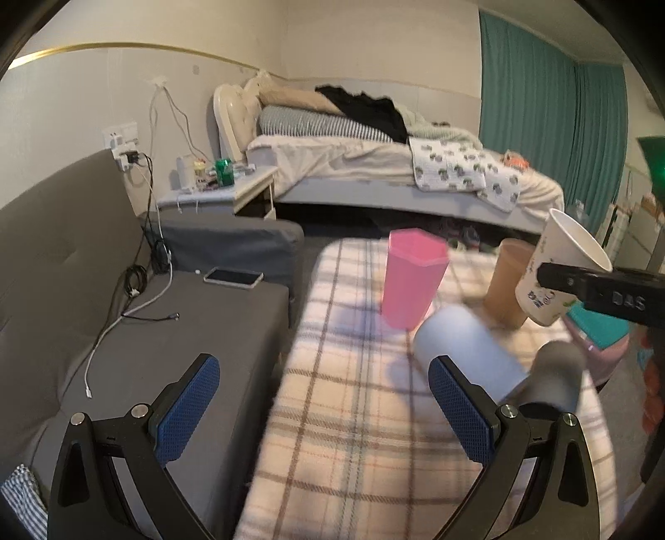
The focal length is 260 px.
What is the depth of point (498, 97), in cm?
175.2
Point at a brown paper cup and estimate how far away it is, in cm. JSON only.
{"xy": [507, 286], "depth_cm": 25.7}
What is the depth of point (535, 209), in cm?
108.6
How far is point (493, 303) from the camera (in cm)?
28.6
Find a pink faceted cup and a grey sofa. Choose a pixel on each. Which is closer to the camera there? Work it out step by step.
Pink faceted cup: at (411, 278), depth ≈ 23.5 cm
Grey sofa: at (125, 353), depth ≈ 45.1 cm
Depths: 23.5 < 45.1
Closer: pink faceted cup
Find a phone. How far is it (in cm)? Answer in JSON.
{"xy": [232, 277], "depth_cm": 68.2}
